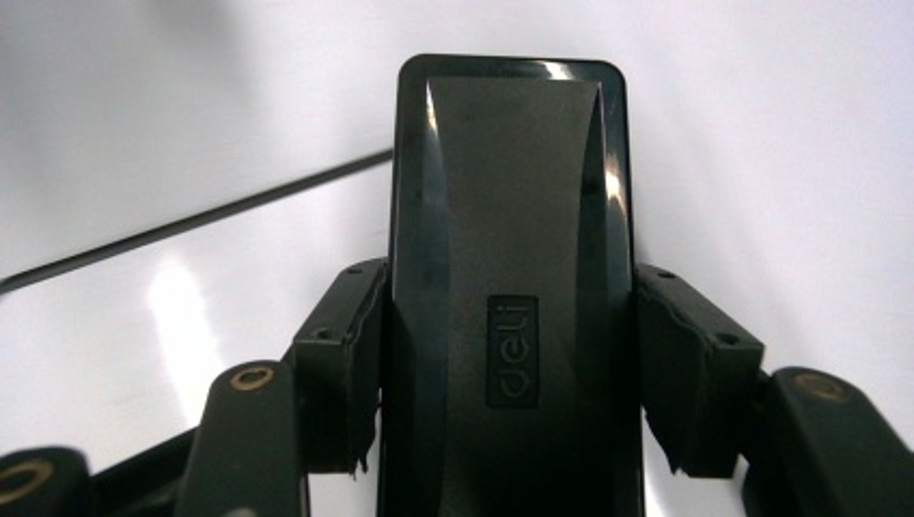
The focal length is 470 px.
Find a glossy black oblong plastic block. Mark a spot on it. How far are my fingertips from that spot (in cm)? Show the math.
Where the fingertips would meet: at (493, 285), depth ≈ 11.2 cm
Glossy black oblong plastic block: at (511, 414), depth ≈ 7.3 cm
Forward = object depth - fingertip depth = 7.3 - 11.2 = -3.9 cm
Right of the fingertips ≈ 0.0 cm
Down from the fingertips ≈ 1.8 cm
Total distance = √(forward² + right² + down²) = √((-3.9)² + 0.0² + 1.8²) = 4.3 cm
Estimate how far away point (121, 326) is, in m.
0.11
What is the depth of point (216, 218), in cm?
11.8
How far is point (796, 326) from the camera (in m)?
0.14
